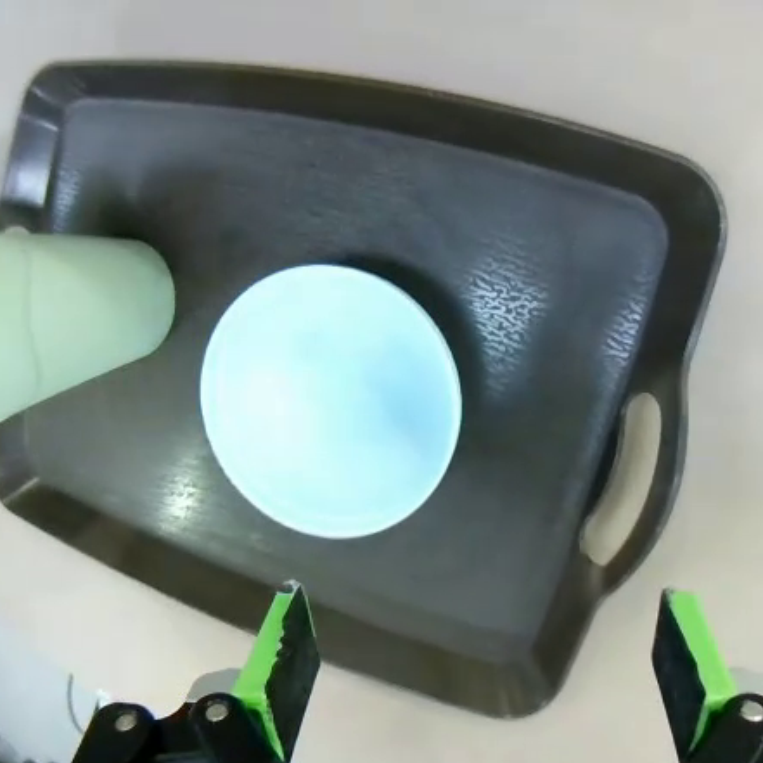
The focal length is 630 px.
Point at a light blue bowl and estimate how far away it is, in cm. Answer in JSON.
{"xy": [327, 379], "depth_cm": 24.9}
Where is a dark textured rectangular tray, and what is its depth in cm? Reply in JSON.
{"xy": [559, 246], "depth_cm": 27.1}
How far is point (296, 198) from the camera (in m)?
0.28
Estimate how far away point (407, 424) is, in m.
0.25
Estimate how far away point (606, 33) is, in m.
0.24
